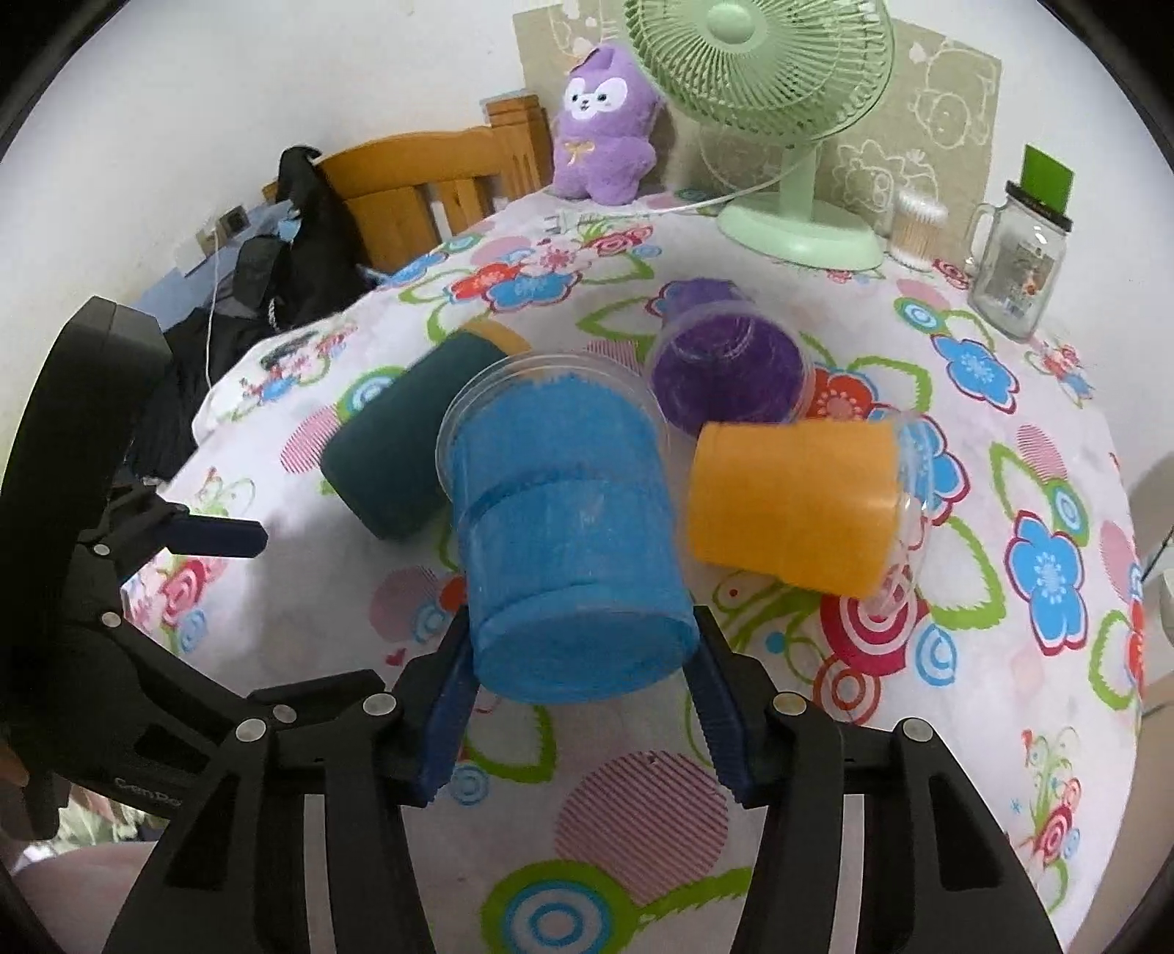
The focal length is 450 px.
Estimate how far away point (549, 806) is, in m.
0.14
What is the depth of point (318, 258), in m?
0.72
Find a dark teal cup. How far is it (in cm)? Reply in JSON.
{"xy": [395, 456], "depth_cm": 18.1}
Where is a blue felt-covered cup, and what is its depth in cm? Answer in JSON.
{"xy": [564, 536], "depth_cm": 9.3}
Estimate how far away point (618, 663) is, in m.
0.10
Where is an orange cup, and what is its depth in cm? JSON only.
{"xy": [792, 500], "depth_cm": 12.8}
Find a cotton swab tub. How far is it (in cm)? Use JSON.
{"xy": [917, 228], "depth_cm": 29.0}
